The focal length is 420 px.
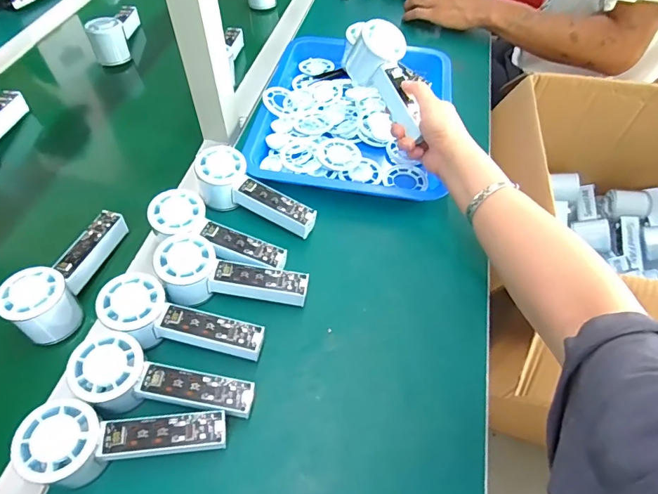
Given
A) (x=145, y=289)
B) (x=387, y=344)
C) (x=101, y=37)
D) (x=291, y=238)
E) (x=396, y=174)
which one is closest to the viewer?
(x=145, y=289)

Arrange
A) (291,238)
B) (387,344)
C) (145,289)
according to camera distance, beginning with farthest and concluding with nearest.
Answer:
(291,238), (387,344), (145,289)

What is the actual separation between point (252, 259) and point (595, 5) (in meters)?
0.725

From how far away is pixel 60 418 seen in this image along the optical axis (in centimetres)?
31.6

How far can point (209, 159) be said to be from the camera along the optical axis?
478 mm

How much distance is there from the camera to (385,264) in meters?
0.489

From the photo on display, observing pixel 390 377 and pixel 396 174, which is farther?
pixel 396 174

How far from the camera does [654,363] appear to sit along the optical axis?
0.896 ft

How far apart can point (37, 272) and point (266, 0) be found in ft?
2.165

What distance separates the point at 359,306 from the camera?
1.475 ft

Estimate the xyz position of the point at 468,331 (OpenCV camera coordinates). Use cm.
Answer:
(14.1, 8.5, 42.8)

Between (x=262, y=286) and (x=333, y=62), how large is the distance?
0.443 m

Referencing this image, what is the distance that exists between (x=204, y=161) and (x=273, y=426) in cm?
29.4

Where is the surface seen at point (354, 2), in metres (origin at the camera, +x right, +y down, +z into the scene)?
(0.052, -0.499, 0.847)

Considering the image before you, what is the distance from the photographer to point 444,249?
0.490 meters

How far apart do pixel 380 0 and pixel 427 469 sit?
0.846m

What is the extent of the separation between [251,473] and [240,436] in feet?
0.101

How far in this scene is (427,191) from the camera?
52.7 centimetres

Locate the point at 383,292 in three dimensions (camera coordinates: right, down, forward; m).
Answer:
(0.059, 0.050, 0.461)

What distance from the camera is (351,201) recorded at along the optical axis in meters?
0.532

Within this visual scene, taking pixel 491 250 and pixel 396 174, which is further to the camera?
pixel 396 174

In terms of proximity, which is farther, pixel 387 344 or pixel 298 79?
pixel 298 79

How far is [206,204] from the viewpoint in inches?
19.97
